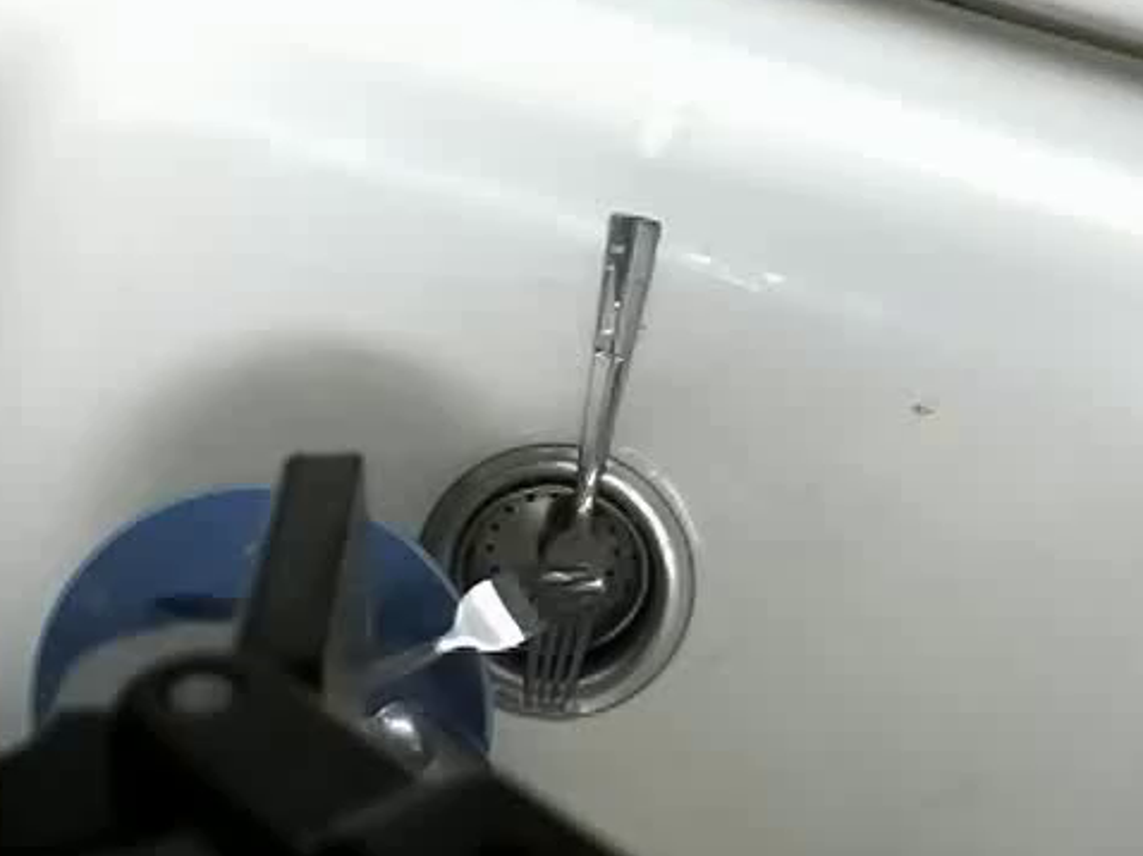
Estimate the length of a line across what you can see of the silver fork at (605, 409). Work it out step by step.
True span: about 20.4 cm
Edge pixels: (546, 708), (644, 218)
Span in the image = sqrt((644 - 546)^2 + (708 - 218)^2) = 500 px
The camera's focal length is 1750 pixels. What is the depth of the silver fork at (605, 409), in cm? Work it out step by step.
Depth = focal length * true span / span in the image = 1750 * 20.4 / 500 = 71.4 cm
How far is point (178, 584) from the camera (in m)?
0.668
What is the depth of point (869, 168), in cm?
52.9
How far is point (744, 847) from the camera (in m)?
0.709
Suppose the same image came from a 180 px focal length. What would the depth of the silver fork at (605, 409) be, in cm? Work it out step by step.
Depth = focal length * true span / span in the image = 180 * 20.4 / 500 = 7.3 cm
